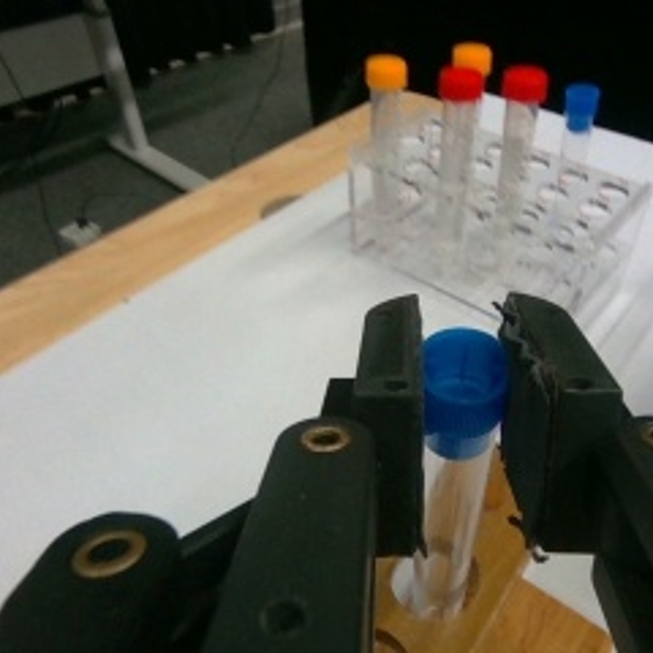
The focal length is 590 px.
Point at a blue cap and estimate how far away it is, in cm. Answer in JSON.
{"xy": [463, 357], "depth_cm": 9.4}
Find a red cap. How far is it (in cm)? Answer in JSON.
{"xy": [458, 82], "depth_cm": 28.1}
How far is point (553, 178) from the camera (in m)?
0.329
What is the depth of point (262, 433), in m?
0.283
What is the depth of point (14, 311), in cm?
37.0
